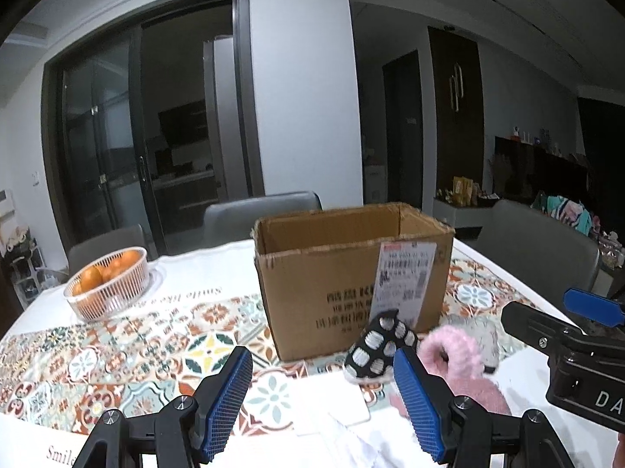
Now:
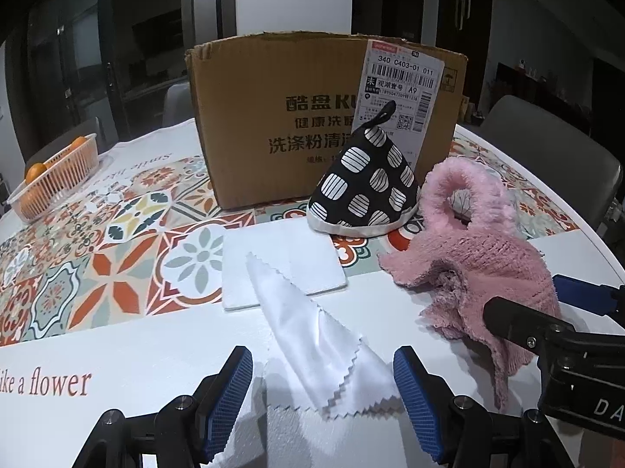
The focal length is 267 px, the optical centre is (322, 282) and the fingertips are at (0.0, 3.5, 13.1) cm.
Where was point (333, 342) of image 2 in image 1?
[363, 454]
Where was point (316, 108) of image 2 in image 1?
[347, 298]
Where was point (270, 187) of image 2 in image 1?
[315, 346]
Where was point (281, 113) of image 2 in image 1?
[324, 303]
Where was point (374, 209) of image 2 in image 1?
[387, 365]
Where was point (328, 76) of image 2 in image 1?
[354, 276]
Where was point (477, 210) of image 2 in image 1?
[451, 367]
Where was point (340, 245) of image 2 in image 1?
[365, 391]
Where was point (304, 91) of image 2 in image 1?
[338, 288]
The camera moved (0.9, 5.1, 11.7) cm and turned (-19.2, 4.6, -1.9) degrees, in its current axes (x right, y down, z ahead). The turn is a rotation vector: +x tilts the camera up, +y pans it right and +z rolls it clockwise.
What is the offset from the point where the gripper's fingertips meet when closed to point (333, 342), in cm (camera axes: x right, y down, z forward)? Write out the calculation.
Match in image 1: (363, 454)
Lens distortion: too large to triangulate
Depth by eye ~ 13.4 cm
Right of the camera = (x - centre x) * depth / focal length = (333 - 322) * 13.4 / 267 = 0.6 cm
Down from the camera = (y - centre y) * depth / focal length = (342 - 282) * 13.4 / 267 = 3.0 cm
Offset = (right, down, depth) - fingertips = (0.6, 3.0, 13.4) - (0.0, 3.5, 13.1) = (0.6, -0.5, 0.3) cm
Between the fingers? yes
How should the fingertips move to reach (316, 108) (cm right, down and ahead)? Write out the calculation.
Match in image 1: (347, 298)
Lens distortion: too large to triangulate
Depth by eye ~ 17.1 cm
Right of the camera ~ -0.5 cm
Down from the camera ~ -13.1 cm
Offset = (right, down, depth) - fingertips = (-0.5, -13.1, 17.1) - (0.0, 3.5, 13.1) = (-0.5, -16.6, 4.0) cm
Between the fingers? no
